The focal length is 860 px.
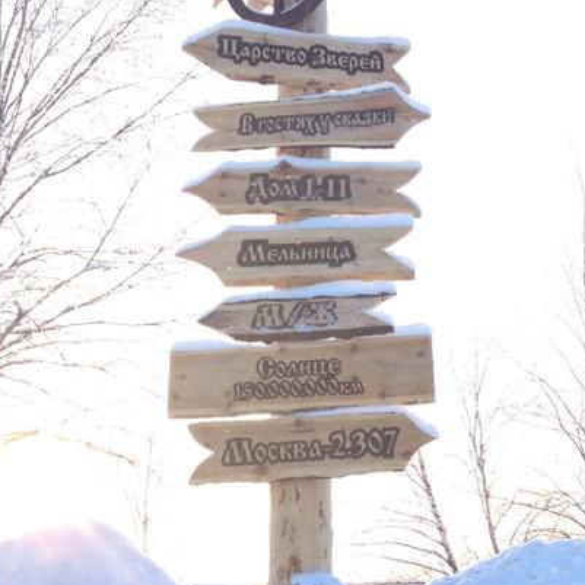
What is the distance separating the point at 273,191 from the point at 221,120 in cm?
51

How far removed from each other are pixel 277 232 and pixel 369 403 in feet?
3.22

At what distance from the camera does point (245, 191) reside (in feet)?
14.8

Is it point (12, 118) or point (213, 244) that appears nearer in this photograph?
point (213, 244)

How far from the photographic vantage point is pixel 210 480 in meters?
4.21

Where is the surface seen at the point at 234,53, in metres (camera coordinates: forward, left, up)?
(4.67, 0.32, 1.31)

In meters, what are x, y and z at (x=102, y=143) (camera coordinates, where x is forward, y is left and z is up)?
(8.20, 1.81, 1.42)

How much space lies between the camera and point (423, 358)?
4354 mm

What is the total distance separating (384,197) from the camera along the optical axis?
15.0ft

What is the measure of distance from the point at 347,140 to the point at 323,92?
336mm

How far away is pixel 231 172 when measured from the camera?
4500mm

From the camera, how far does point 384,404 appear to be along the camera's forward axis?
4.31 m

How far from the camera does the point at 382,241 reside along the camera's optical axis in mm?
4464

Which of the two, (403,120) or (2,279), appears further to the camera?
(2,279)

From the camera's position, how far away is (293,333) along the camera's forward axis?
14.2 feet

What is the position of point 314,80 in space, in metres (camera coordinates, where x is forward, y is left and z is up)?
(4.75, -0.12, 1.17)

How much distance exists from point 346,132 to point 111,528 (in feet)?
11.9

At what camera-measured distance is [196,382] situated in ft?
14.1

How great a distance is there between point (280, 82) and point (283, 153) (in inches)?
15.7

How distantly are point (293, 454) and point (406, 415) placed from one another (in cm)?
59
